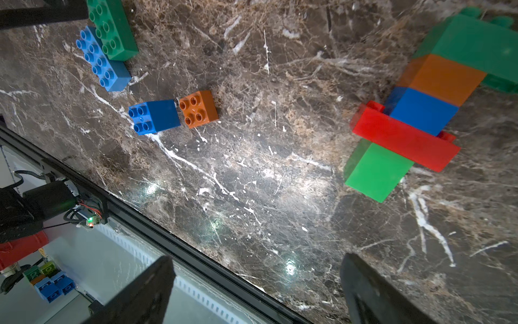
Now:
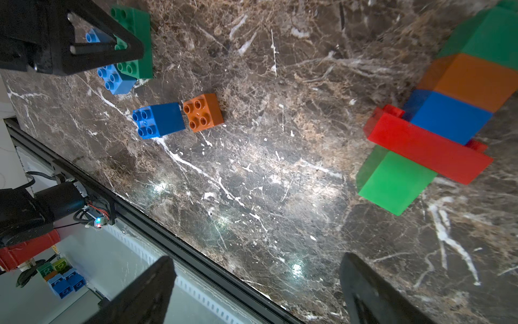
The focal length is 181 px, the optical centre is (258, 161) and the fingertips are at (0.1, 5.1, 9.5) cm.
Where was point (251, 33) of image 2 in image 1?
[245, 33]
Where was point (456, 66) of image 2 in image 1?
[427, 65]
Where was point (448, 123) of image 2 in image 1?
[422, 116]
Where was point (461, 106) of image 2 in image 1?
[433, 101]
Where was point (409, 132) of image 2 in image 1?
[389, 126]
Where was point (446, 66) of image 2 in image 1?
[419, 65]
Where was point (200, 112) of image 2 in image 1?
[196, 108]
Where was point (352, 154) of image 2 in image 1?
[339, 148]
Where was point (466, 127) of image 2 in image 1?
[437, 119]
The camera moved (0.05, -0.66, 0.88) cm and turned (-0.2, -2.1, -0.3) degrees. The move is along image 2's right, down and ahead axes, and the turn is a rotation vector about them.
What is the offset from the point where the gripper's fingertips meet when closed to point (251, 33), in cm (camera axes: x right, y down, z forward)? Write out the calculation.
Match in image 1: (245, 33)
Lens distortion: small
Without the rotation = (245, 33) rotated by (0.2, 2.1, 0.3) degrees = (252, 32)
Disparity in x = 252 − 251 = 1 px, too small to triangulate
Depth by eye ≈ 16.5 cm
Right of the camera ≈ -0.6 cm
Down from the camera ≈ -10.8 cm
From the fingertips = (right, down, depth) − fingertips = (-0.6, -10.8, 16.5) − (0.1, 5.1, 9.5) = (-0.7, -15.9, 7.0) cm
Would the fingertips close on that exact spot? no
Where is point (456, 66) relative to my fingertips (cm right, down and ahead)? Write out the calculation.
Match in image 1: (427, 65)
Lens distortion: small, but non-square pixels can throw off triangulation
Depth by eye ≈ 10.1 cm
Right of the camera ≈ 11.1 cm
Down from the camera ≈ -4.9 cm
From the fingertips = (right, down, depth) − fingertips = (11.1, -4.9, 10.1) − (0.1, 5.1, 9.5) = (11.0, -10.0, 0.6) cm
Would the fingertips close on that exact spot? no
